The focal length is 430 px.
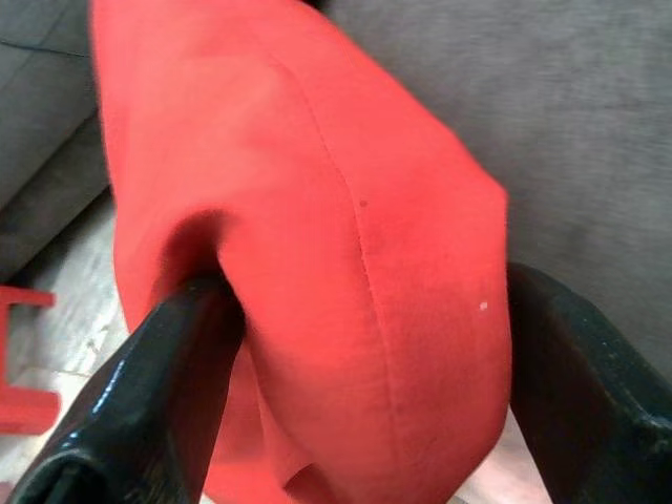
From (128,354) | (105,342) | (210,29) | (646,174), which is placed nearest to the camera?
(128,354)

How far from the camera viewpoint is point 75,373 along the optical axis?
0.85 meters

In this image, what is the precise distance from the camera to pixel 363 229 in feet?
0.23

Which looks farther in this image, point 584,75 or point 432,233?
point 584,75

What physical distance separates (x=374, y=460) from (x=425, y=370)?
0.02m

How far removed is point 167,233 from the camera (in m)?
0.08

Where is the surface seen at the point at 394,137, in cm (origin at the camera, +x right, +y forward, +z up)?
(1.1, 8.2, 2.2)

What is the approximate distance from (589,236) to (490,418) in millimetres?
55

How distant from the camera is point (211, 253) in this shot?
8.3 cm

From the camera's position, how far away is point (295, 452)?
0.272 ft

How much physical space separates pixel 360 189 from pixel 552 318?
3.9 cm

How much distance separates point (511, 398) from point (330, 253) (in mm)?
46

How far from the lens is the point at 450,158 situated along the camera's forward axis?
0.271 feet

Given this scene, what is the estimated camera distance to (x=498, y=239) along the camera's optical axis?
0.257ft

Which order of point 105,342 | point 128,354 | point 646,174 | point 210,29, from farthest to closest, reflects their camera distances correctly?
point 105,342 > point 210,29 > point 646,174 > point 128,354

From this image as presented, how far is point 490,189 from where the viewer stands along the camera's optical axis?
8.2 centimetres

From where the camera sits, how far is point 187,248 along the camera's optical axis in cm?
8.3

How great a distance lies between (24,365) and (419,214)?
1153 millimetres

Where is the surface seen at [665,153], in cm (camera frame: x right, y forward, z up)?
(8.0, 10.2, 2.3)

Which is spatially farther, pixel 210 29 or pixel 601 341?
pixel 210 29

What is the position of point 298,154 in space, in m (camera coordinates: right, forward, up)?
(-0.007, 0.079, 0.017)

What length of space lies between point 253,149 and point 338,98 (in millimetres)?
22

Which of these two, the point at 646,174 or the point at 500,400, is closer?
the point at 500,400
